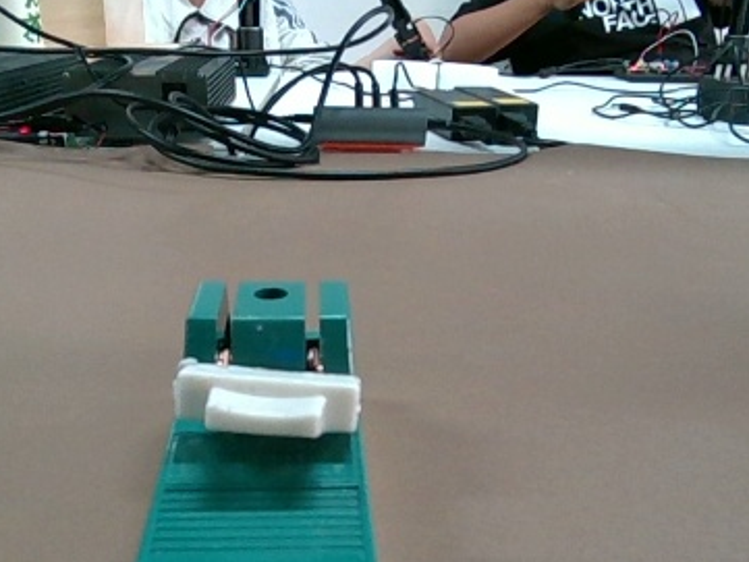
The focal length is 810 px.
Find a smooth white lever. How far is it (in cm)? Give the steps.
Location: (270, 399)
Endpoints: (175, 392), (359, 411)
Size in the image = √((359 − 175)² + (411 − 392)²) = 185 px
True size ≈ 3.9 cm
Distance from the camera = focal length × true size / size in the image = 810 × 3.9 / 185 = 17.1 cm
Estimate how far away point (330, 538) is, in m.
0.149
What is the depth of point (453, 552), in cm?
19.2
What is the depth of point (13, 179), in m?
0.545
